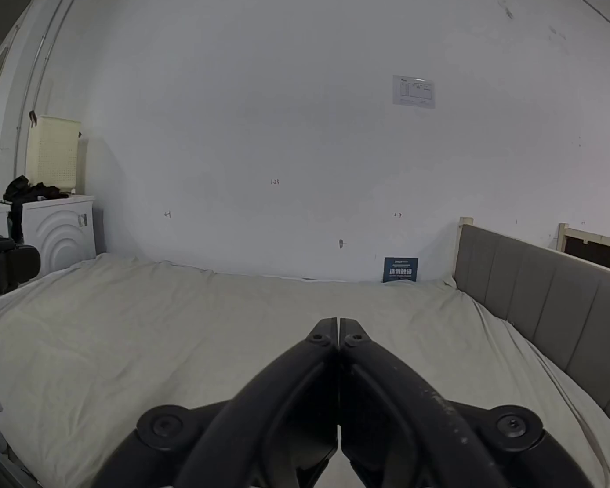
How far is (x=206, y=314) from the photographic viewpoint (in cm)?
81.4

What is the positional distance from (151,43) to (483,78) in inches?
82.51

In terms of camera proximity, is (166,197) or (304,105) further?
(166,197)

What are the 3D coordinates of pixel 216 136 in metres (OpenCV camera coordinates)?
(-0.481, -0.543, 1.179)

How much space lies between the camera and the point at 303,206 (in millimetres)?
1198

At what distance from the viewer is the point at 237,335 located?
0.708 meters

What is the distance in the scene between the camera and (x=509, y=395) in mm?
367

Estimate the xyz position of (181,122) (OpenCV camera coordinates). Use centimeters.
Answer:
(-71.3, -64.6, 118.7)

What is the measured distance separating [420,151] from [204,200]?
1139 mm

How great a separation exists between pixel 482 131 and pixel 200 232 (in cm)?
162.0

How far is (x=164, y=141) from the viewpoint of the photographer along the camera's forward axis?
1.223m

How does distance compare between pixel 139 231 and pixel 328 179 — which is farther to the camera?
pixel 139 231

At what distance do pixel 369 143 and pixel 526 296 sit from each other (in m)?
0.927

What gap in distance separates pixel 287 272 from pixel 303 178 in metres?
0.476

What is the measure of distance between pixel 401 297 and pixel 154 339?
0.898m

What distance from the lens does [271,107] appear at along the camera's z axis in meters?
1.112

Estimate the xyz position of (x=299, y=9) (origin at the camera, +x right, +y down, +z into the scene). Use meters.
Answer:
(-0.088, -1.265, 0.962)

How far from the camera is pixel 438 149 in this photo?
3.439ft

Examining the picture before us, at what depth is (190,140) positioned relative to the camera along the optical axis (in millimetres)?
1202

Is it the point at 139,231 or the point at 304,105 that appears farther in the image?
the point at 139,231

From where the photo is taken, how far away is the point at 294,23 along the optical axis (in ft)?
3.244
